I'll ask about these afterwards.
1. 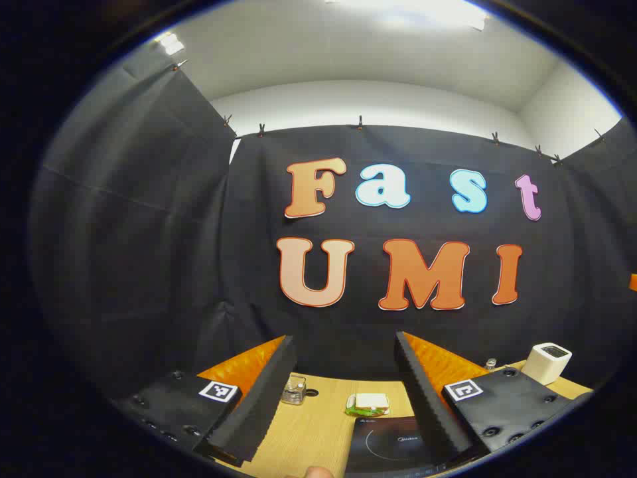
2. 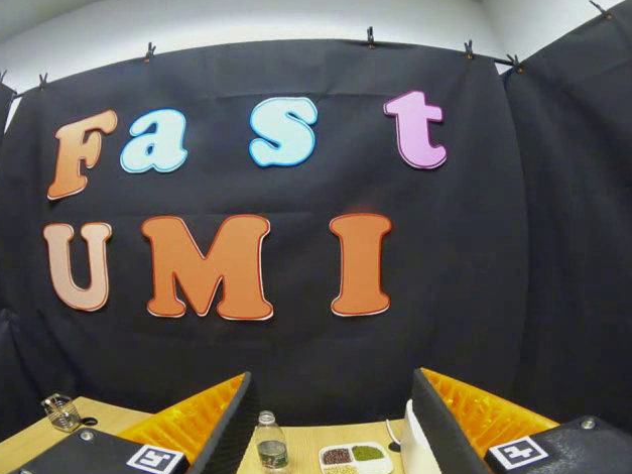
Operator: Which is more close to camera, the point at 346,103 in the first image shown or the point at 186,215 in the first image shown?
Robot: point at 186,215 in the first image shown
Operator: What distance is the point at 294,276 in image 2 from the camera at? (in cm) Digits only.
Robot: 79.8
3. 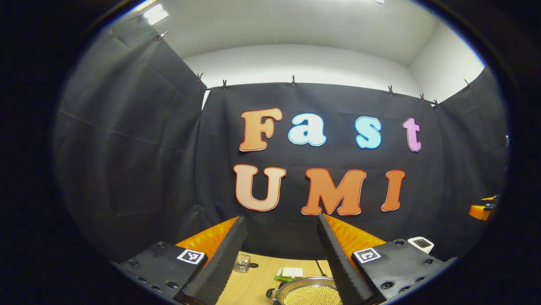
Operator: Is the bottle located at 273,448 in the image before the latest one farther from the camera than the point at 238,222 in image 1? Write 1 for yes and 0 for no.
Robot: 0
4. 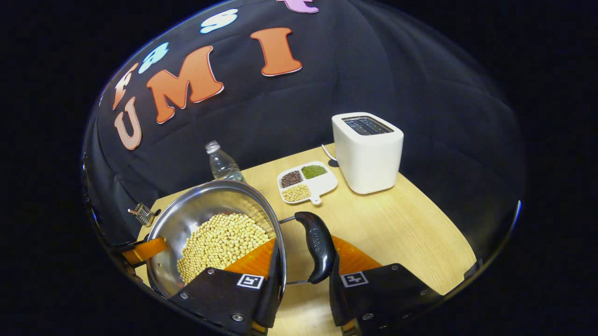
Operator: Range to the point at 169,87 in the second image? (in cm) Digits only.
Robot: 81.2
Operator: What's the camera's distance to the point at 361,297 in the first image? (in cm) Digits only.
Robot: 72.5
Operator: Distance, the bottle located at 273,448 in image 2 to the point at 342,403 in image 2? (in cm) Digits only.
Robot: 37.3
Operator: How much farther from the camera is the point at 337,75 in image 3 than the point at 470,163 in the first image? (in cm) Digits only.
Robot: 62.7
